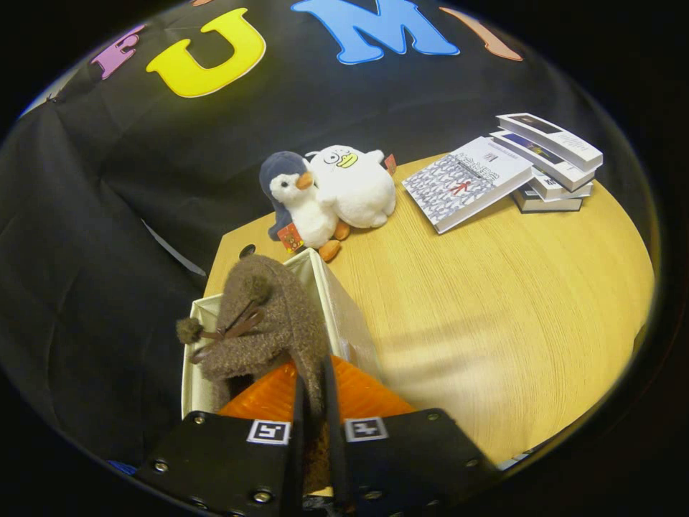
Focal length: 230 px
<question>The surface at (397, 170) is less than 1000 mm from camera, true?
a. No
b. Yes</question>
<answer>b</answer>
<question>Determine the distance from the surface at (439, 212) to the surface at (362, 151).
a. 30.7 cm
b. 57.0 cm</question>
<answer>a</answer>
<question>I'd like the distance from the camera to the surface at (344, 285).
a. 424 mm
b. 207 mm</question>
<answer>a</answer>
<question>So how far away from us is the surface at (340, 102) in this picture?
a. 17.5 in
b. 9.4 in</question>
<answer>a</answer>
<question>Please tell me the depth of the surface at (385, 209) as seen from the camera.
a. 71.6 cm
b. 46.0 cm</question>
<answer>b</answer>
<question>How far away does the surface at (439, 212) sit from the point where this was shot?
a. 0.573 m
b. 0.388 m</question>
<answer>b</answer>
